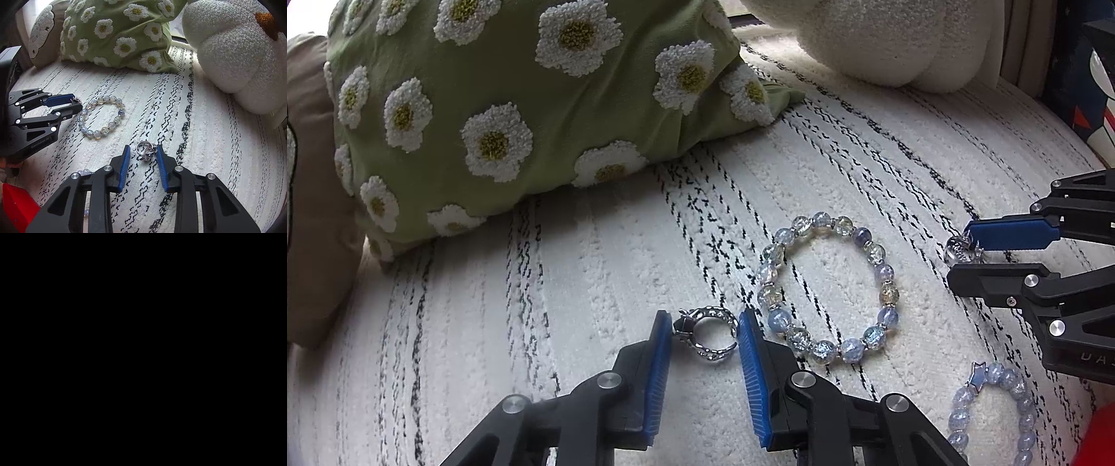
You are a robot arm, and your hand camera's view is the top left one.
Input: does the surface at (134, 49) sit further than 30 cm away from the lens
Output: No
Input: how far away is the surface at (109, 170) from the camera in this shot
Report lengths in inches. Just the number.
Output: 3.0
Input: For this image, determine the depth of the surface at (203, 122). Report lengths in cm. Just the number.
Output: 15.2
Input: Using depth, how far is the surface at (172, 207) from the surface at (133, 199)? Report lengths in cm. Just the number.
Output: 4.7
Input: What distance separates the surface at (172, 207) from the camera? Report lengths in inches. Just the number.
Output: 3.7
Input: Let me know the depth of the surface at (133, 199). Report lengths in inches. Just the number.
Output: 3.9
